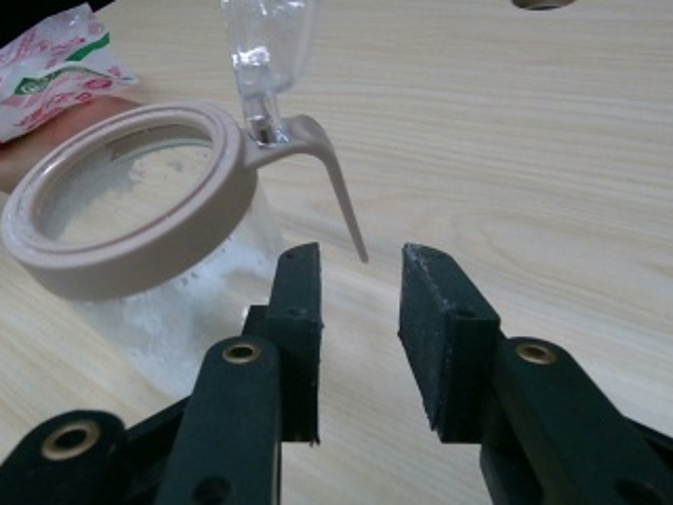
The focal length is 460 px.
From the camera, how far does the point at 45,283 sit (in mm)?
126

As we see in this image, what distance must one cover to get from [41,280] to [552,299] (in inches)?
7.23

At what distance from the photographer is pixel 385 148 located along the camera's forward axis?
10.87 inches

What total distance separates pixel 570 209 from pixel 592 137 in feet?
0.189

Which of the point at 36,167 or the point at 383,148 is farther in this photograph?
the point at 383,148

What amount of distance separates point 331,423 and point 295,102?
239mm

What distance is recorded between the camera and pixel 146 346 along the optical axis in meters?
0.147

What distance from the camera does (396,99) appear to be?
310 millimetres

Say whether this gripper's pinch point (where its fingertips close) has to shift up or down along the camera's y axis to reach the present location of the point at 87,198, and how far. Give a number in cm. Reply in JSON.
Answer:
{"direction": "up", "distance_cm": 2.6}

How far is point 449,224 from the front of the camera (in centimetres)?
22.7

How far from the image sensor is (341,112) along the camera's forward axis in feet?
1.026

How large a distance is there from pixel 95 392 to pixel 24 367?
0.160 ft

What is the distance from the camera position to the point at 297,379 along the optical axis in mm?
73

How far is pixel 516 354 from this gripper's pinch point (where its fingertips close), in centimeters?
4.7

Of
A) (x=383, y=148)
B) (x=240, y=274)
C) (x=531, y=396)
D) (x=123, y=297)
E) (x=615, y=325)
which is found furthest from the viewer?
(x=383, y=148)

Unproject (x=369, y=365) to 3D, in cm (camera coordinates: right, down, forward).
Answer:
(1.3, 4.5, 18.4)

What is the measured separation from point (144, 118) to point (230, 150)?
0.050m

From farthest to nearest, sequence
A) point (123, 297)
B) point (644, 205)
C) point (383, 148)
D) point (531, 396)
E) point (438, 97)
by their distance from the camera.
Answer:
point (438, 97) > point (383, 148) > point (644, 205) > point (123, 297) > point (531, 396)

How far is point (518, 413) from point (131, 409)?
174 mm

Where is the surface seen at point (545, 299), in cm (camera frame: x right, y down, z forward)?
(8.6, 1.9, 19.0)

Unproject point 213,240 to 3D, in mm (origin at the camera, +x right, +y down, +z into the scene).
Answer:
(-35, -3, 130)

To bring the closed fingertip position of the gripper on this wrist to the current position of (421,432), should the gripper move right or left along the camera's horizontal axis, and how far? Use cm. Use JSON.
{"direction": "right", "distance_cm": 2.5}

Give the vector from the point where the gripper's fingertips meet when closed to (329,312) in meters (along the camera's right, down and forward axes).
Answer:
(-0.008, 0.020, 0.092)

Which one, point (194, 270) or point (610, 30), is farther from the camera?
point (610, 30)

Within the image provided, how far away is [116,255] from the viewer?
11.5 centimetres

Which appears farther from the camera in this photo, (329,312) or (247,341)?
(329,312)

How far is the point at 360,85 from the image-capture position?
332 millimetres
